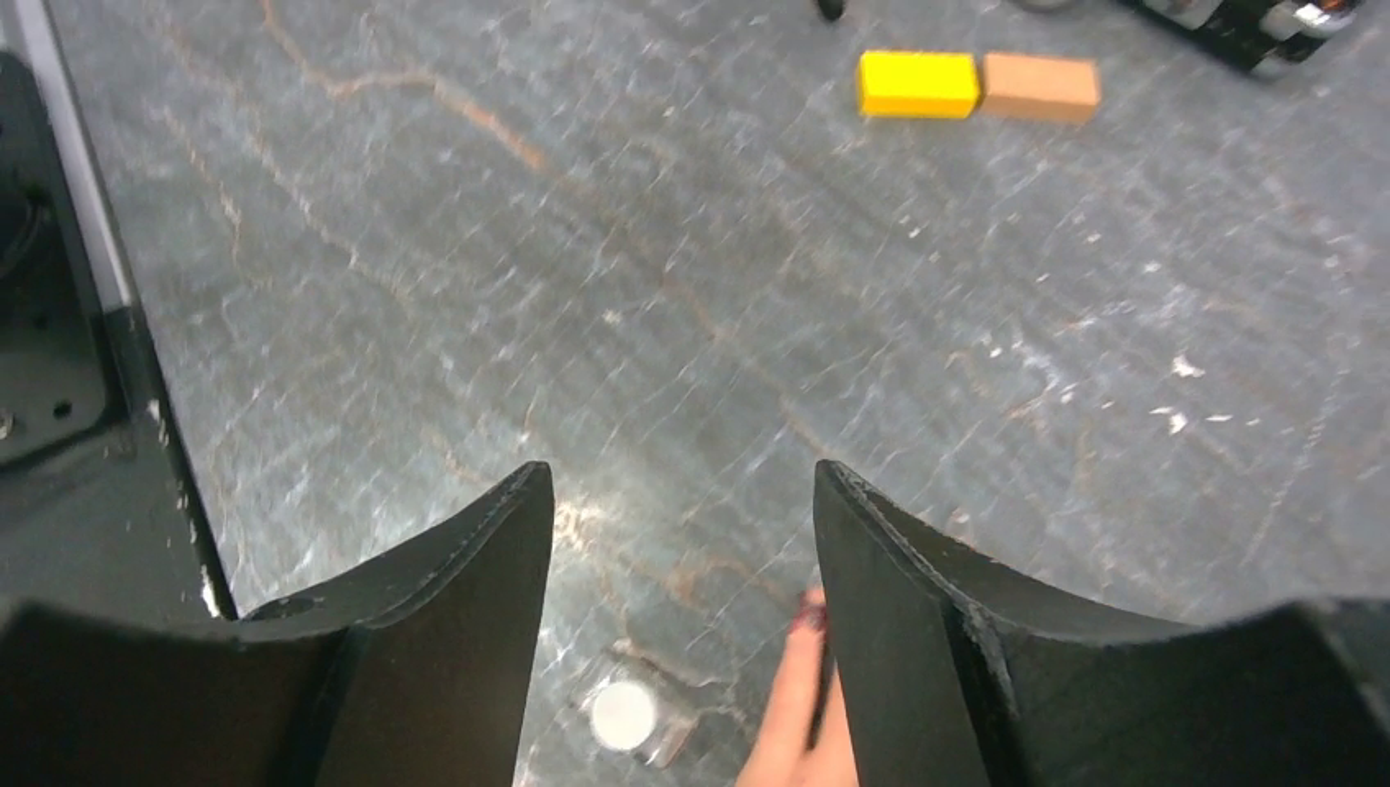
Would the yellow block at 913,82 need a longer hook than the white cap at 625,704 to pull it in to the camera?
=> yes
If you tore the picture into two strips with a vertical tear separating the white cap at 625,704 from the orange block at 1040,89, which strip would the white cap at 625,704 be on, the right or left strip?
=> left
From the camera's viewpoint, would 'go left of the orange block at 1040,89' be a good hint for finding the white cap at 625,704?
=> yes
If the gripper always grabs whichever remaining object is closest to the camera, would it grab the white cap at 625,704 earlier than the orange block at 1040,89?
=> yes
